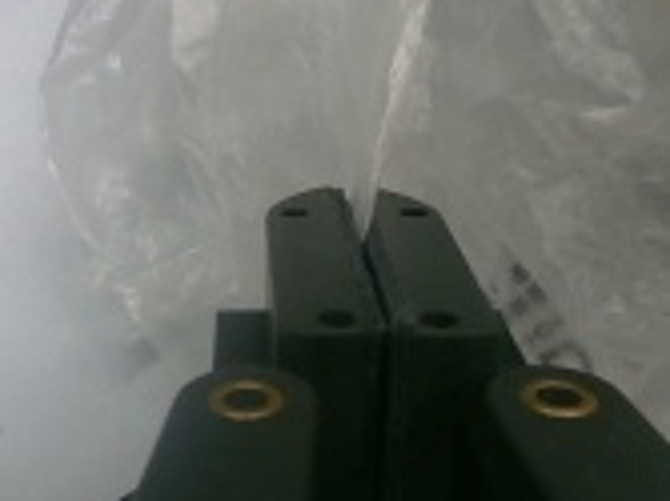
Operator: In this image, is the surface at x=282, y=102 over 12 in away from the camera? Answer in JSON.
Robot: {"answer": false}
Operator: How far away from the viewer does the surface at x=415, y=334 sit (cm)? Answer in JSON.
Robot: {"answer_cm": 7.9}
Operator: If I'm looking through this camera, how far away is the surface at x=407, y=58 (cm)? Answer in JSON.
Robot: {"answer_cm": 15.0}
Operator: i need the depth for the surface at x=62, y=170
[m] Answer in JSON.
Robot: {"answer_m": 0.140}
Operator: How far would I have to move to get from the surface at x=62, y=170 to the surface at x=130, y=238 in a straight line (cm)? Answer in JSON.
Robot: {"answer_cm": 1.8}
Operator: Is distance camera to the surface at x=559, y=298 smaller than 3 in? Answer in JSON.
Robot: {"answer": false}
